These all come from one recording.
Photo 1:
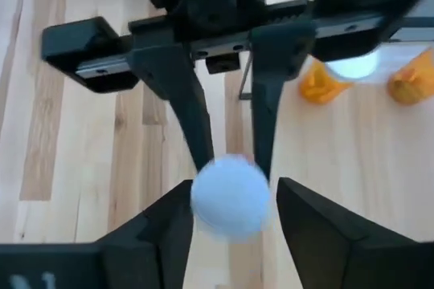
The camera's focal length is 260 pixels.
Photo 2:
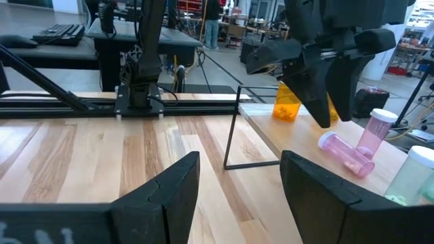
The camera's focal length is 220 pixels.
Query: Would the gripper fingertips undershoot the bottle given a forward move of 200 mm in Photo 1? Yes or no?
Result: no
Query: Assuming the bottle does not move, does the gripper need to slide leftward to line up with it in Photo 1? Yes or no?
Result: no
